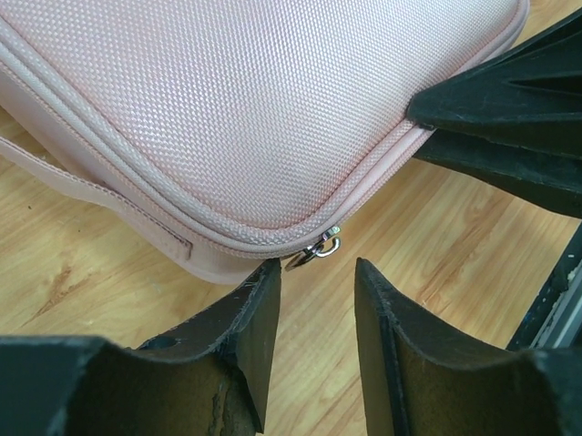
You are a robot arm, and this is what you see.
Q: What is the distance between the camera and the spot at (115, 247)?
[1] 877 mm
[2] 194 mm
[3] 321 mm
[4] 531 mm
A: 2
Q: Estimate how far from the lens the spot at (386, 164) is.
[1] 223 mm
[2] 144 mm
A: 2
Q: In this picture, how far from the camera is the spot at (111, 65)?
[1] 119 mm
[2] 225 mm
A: 1
